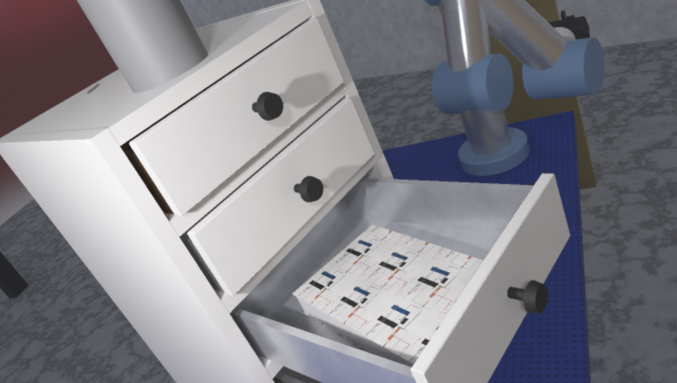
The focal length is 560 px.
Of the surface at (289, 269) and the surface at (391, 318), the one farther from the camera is the surface at (289, 269).
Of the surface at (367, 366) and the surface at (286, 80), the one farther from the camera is the surface at (286, 80).
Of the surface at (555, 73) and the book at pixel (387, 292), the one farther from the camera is the surface at (555, 73).
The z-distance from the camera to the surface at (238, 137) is fifty-three centimetres.
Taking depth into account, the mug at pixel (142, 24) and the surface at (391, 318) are thirty-five centimetres apart.
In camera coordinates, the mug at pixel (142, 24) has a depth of fifty centimetres.
